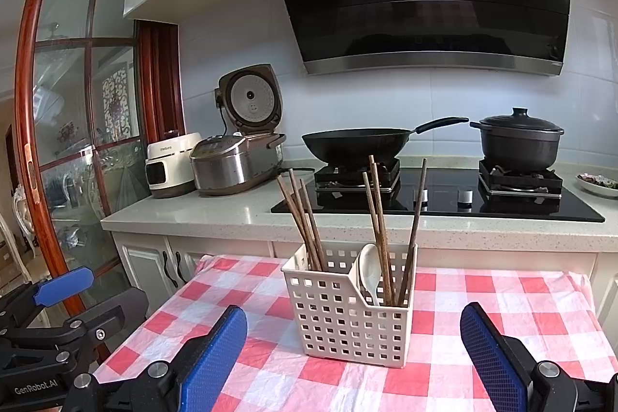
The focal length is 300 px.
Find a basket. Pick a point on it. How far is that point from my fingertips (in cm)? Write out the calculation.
Where the fingertips would meet: at (356, 312), depth ≈ 12.9 cm
Basket: at (340, 324), depth ≈ 35.2 cm
Ahead = object depth - fingertip depth = 35.2 - 12.9 = 22.3 cm
Right of the fingertips ≈ -1.8 cm
Down from the fingertips ≈ 7.8 cm
Distance = sqrt(ahead^2 + right^2 + down^2) = sqrt(22.3^2 + (-1.8)^2 + 7.8^2) = 23.7 cm
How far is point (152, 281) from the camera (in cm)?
89.2
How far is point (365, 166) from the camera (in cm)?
79.4
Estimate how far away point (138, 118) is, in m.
1.114
